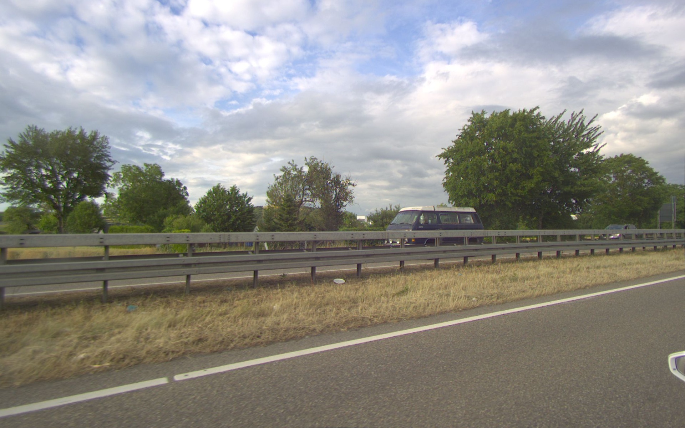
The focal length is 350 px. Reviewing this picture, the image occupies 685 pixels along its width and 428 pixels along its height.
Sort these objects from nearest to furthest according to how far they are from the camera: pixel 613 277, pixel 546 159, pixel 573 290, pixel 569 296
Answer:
pixel 569 296
pixel 573 290
pixel 613 277
pixel 546 159

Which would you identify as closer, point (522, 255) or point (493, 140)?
point (522, 255)

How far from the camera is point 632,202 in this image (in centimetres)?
4405

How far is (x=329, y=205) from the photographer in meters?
41.1

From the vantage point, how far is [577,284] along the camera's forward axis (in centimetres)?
803

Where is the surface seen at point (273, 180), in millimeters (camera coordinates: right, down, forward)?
(-7815, -3774, 38325)

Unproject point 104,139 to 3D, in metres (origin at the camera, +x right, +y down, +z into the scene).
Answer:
(-35.37, -10.85, 51.62)

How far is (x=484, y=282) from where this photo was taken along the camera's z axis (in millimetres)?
7335

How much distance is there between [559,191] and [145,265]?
3595 cm

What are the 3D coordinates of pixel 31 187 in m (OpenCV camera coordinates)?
(-39.78, -3.60, 44.57)

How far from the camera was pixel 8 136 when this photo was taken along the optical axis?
42.9 m

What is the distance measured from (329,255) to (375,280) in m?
1.22

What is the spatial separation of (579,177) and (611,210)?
19.5 meters

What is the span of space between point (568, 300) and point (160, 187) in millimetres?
63100

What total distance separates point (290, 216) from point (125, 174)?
4379cm

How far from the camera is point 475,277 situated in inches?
322

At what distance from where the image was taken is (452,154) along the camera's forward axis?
3281 centimetres

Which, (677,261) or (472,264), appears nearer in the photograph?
(472,264)

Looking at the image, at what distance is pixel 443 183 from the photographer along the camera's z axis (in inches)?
1228

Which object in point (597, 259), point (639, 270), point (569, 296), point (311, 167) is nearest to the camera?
point (569, 296)

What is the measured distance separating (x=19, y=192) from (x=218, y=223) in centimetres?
2455

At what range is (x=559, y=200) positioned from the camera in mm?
34879

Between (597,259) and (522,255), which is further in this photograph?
(522,255)
